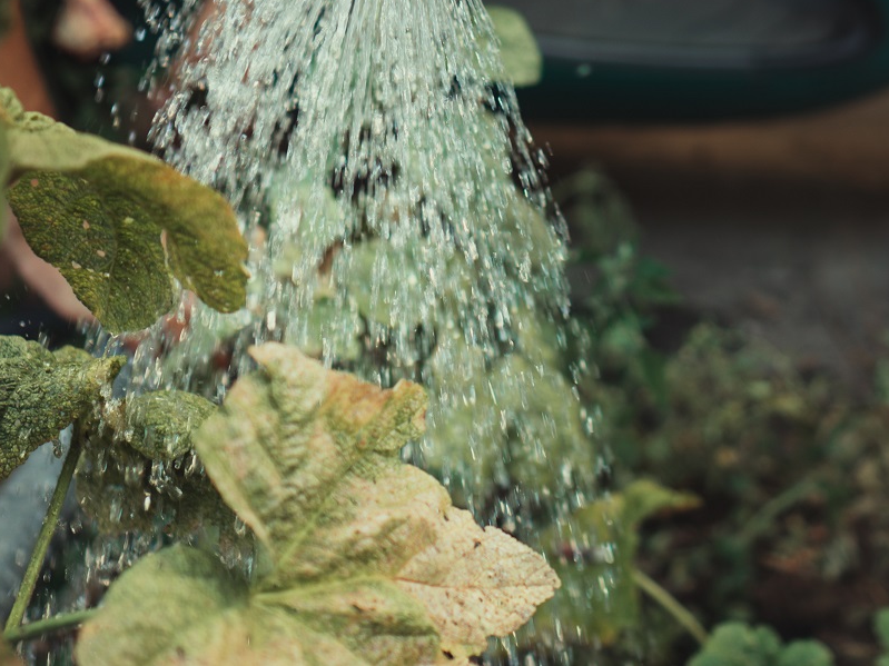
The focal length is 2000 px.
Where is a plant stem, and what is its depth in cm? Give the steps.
Pixel: (43, 537)
Opposite edges: (8, 638), (78, 433)
Span in the image = √((78 − 8)² + (638 − 433)²) = 217 px
True span ≈ 9.4 cm
Depth = focal length × true span ÷ span in the image = 2000 × 9.4 ÷ 217 = 86.6 cm
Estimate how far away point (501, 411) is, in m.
1.130
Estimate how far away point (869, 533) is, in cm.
145.4
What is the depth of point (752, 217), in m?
2.109
